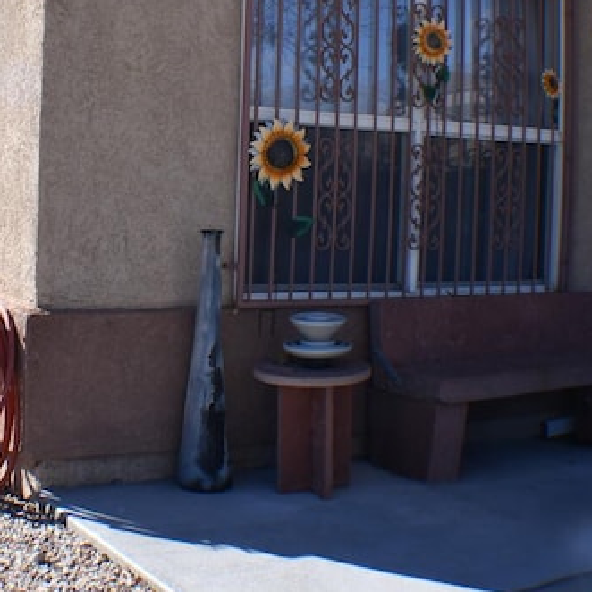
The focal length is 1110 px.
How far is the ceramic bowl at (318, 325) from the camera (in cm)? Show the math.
Edges: (289, 323), (347, 323)
Actual size ~ 26.6 cm
Size in pixels = 347 - 289 = 58 px
Distance from the camera = focal length * actual size / size in pixels = 1110 * 26.6 / 58 = 509.1 cm
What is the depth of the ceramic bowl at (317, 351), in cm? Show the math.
Edges: (282, 351), (352, 352)
Actual size ~ 31.7 cm
Size in pixels = sqrt((352 - 282)**2 + (352 - 351)**2) = 70 px
Distance from the camera = focal length * actual size / size in pixels = 1110 * 31.7 / 70 = 502.7 cm
